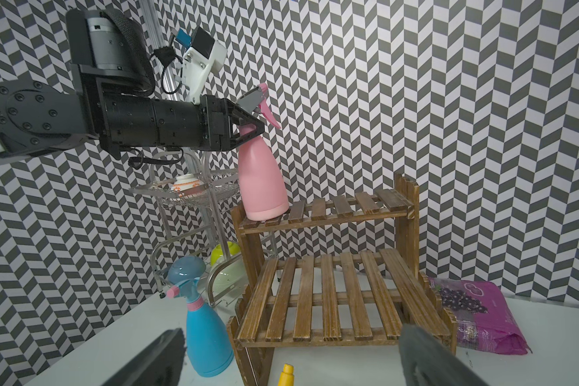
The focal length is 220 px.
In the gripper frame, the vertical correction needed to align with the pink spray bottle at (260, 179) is 0.041 m down.
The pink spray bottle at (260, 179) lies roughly 0.295 m from the fingertips.
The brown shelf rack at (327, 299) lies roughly 0.284 m from the fingertips.
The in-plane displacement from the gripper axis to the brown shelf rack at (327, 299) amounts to 0.079 m right and 0.193 m down.
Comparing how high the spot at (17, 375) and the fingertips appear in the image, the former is lower.
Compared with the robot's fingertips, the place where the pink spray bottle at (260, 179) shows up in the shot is higher.
